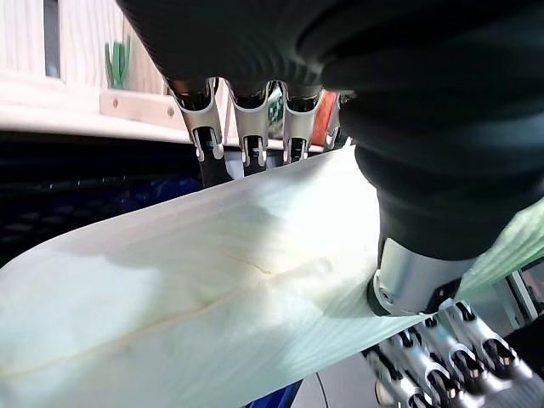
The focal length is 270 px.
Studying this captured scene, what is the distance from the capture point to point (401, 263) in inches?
3.03

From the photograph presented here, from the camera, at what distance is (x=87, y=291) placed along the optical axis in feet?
0.319

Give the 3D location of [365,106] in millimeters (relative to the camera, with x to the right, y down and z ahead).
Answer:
(19, -24, 56)

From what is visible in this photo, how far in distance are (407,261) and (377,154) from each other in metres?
0.034

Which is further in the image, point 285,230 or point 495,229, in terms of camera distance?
point 285,230

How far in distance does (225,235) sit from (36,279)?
7.2 cm

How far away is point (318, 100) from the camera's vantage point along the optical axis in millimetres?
128

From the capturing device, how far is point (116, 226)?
0.367ft

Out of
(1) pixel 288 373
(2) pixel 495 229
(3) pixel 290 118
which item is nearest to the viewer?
(2) pixel 495 229

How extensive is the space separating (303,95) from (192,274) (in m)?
0.091

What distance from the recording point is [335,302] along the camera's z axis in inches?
3.82

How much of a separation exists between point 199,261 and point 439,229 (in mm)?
79

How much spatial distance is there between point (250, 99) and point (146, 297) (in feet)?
0.307

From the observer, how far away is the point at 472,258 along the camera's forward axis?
2.84 inches

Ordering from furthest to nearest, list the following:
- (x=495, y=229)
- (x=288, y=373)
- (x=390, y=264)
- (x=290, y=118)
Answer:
(x=290, y=118), (x=288, y=373), (x=390, y=264), (x=495, y=229)

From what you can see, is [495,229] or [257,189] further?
[257,189]

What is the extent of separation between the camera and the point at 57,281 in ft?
0.326

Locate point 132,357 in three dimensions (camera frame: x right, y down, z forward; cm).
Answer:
(-4.6, 4.4, 8.5)

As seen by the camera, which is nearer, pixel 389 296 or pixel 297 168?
pixel 389 296

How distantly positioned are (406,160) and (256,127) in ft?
0.316

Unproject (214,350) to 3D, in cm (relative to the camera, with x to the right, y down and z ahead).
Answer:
(-2.0, 4.3, 8.7)

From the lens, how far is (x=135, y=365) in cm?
8.5

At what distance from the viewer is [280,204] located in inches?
4.31
